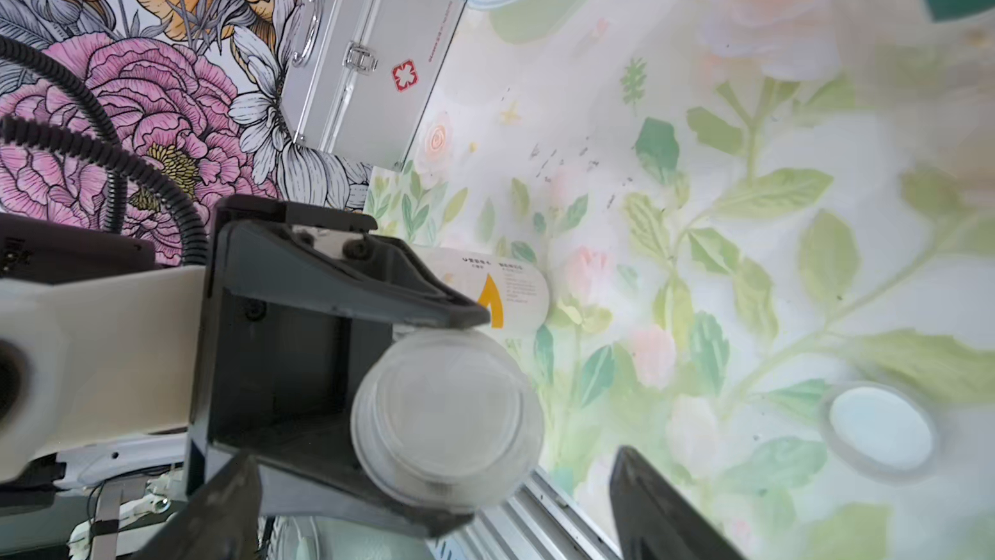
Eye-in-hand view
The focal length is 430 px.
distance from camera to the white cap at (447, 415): 0.099 meters
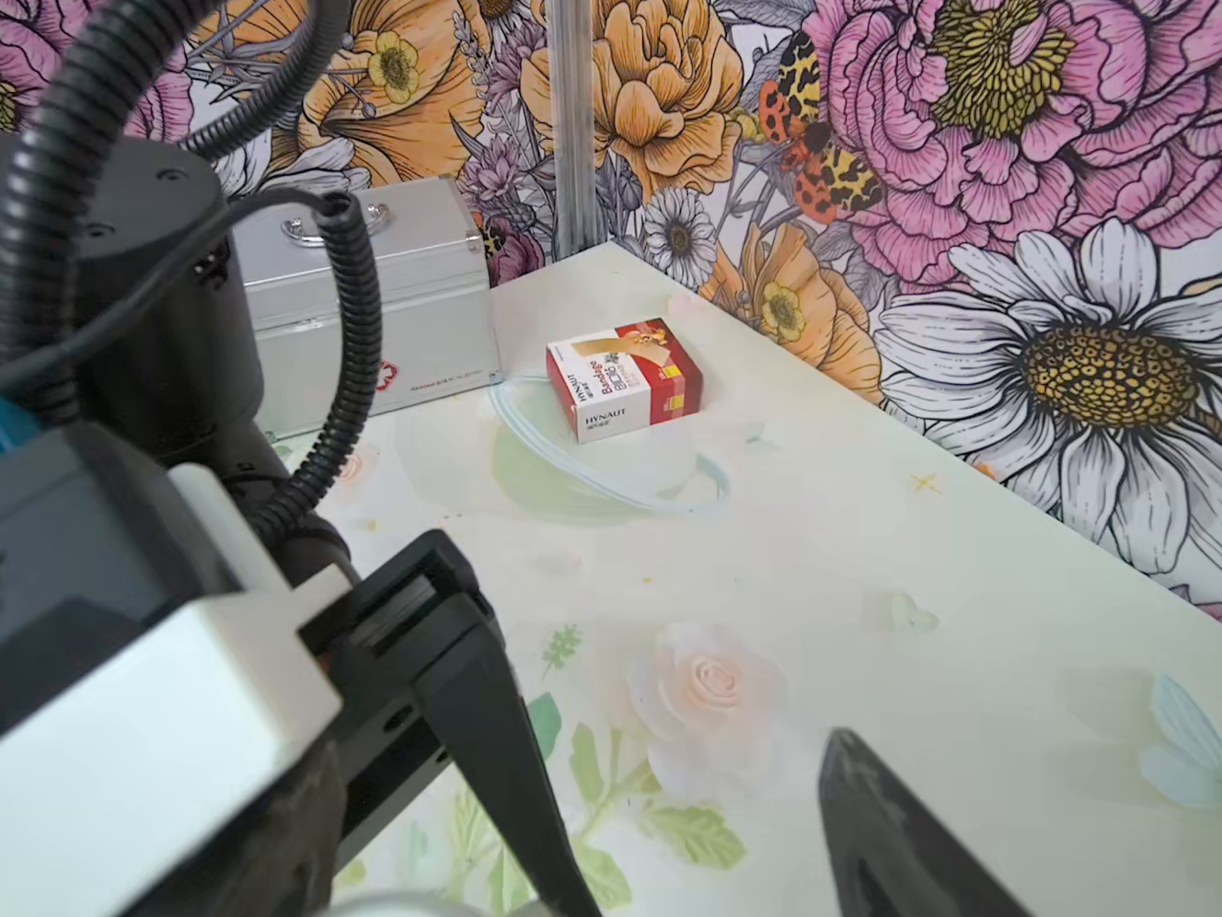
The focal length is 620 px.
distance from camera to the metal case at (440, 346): 0.622 meters
